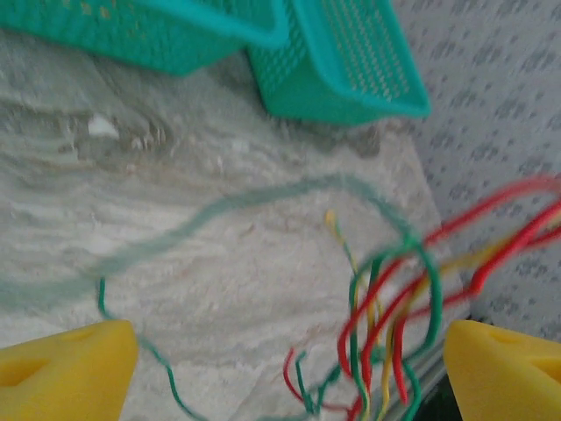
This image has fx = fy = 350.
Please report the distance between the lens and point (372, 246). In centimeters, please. It's roughly 46.4 centimeters from the lens.
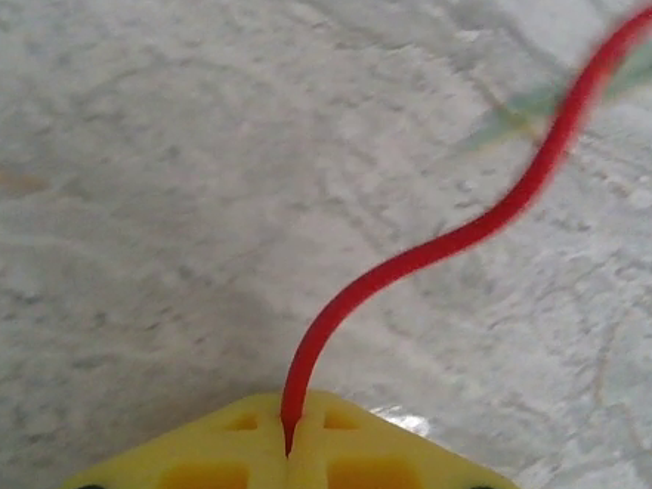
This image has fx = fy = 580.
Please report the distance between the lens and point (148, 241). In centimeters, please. It's roughly 8.5 centimeters from the lens.
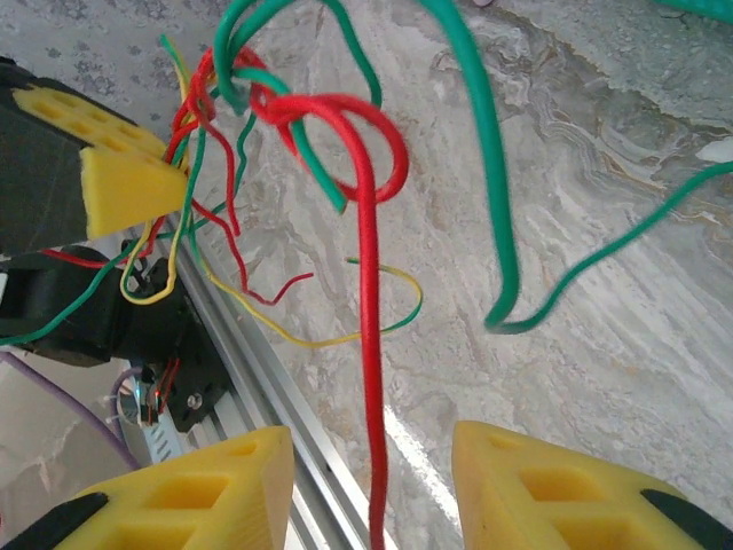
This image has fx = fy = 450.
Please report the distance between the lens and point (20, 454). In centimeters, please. It's roughly 55.9 centimeters from the lens.
